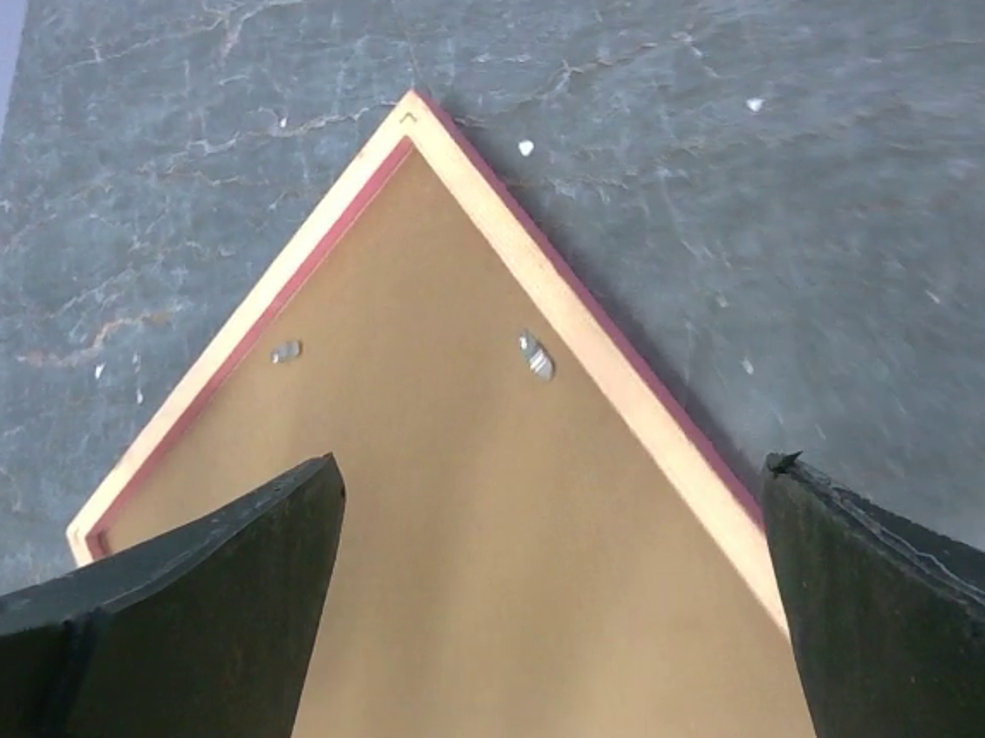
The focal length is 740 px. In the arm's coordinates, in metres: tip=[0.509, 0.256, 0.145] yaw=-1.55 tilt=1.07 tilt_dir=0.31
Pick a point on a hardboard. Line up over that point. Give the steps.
Hardboard: at (553, 659)
Spot straight below the gripper: (720, 470)
Error right in the picture ≈ -0.074 m
Error up in the picture ≈ -0.075 m
Picture right, in the arm's axes = (cos(yaw), sin(yaw)) = (cos(-1.55), sin(-1.55)) = (0.021, -1.000)
Picture up, in the arm's axes = (-sin(yaw), cos(yaw)) = (1.000, 0.021)
Move = error right · picture right + error up · picture up = -0.074 · (0.021, -1.000) + (-0.075) · (1.000, 0.021) = (-0.077, 0.072) m
Goal = tip + move = (0.509, 0.256) + (-0.077, 0.072) = (0.432, 0.328) m
Length of the move = √((-0.077)² + 0.072²) = 0.105 m
Already lined up (within 0.02 m)? 0.105 ≥ 0.02, so no
